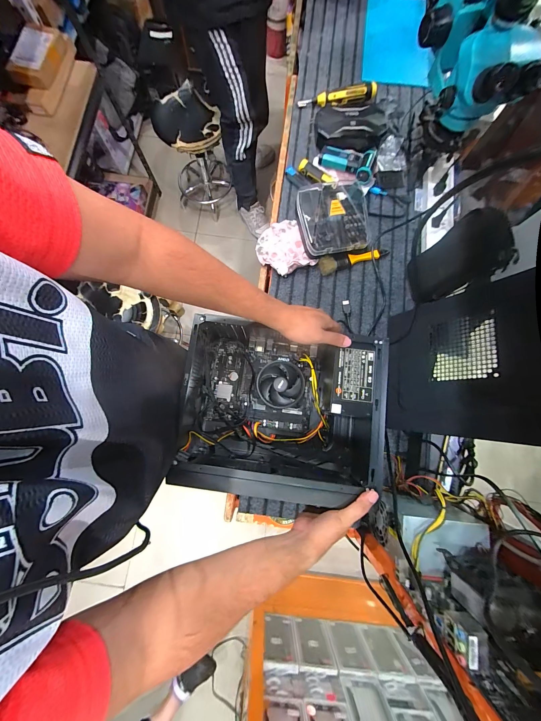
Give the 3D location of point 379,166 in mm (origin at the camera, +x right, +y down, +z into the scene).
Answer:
(295, -526, 718)

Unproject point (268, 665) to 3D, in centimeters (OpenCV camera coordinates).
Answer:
(-0.4, 83.6, 72.6)

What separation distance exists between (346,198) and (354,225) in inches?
2.79

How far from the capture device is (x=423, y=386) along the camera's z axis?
52.0cm

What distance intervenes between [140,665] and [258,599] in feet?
0.444

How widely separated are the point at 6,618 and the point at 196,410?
1.344ft

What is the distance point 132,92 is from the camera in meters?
1.501

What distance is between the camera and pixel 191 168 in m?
1.519

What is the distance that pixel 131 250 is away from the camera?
0.843 feet

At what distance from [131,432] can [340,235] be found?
62.1 centimetres

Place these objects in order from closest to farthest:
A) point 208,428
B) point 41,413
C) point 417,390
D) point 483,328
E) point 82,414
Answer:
point 41,413, point 82,414, point 483,328, point 417,390, point 208,428

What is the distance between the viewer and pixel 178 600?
29.2 centimetres

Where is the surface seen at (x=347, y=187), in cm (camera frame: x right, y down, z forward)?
(19.3, -43.4, 66.6)

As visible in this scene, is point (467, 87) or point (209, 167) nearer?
point (467, 87)

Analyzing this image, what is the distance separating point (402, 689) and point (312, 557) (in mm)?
728

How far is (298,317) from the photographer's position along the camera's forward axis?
0.430m

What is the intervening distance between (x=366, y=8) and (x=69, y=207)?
1339mm

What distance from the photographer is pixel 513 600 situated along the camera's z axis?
1.001ft

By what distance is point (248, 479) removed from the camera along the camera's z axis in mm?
424

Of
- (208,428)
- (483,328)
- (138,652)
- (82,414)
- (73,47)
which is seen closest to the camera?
(82,414)

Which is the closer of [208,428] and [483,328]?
[483,328]

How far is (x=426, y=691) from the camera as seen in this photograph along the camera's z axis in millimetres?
702
